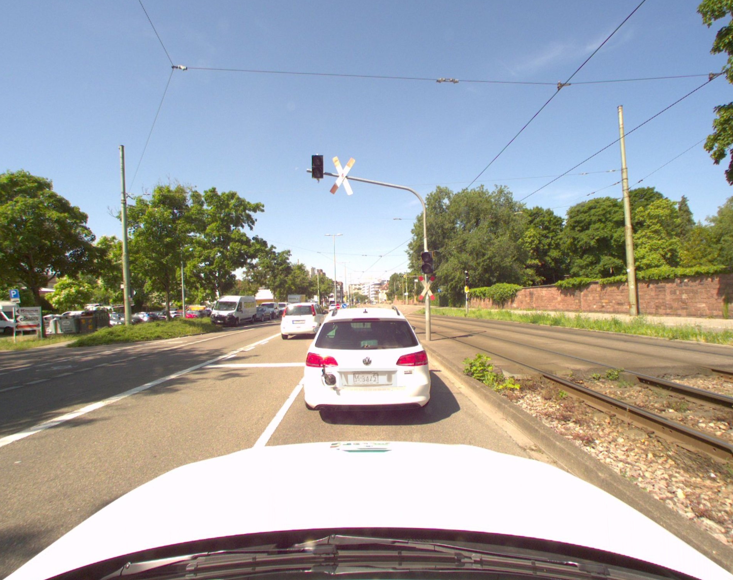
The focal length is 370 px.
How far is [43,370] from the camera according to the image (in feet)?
32.7

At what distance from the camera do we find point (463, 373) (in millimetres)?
7017

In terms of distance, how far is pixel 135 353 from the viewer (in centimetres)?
1271

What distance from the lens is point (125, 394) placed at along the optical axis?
248 inches

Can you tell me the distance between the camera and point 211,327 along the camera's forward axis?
25451 millimetres

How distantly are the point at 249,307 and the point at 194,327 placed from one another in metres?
9.57

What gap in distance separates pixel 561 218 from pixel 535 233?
286 inches

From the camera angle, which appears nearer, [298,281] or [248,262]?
[248,262]

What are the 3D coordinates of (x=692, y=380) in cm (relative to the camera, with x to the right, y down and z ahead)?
(567, 157, 669)

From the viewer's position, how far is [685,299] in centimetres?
1728

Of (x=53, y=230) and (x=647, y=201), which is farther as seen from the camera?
(x=647, y=201)

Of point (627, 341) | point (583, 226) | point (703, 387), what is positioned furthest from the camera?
point (583, 226)

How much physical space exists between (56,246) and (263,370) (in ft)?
75.1

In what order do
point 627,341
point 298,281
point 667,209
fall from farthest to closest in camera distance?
point 667,209, point 298,281, point 627,341

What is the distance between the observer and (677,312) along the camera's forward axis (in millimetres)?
17766

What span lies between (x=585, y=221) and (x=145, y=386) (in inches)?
3417

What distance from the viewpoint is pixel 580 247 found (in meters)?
80.4

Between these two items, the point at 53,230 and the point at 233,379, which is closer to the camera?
the point at 233,379

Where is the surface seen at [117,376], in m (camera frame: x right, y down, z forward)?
(-5.59, 1.92, 8.17)

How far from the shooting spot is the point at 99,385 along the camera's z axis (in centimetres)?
724

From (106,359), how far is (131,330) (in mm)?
9100

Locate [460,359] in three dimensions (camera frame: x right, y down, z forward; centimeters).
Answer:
(208, 154, 841)

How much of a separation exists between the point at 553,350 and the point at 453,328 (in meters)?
8.08
